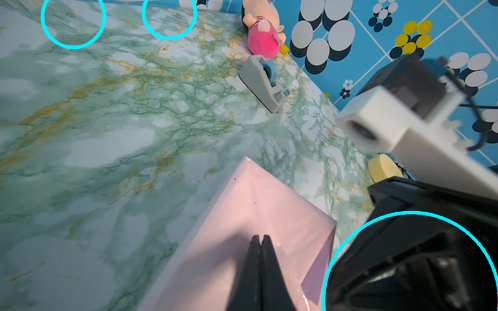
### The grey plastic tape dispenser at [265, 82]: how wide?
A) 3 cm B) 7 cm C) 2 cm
B

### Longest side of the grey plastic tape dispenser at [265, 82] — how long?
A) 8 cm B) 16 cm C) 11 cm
C

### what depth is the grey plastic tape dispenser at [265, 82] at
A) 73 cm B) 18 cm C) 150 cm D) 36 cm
D

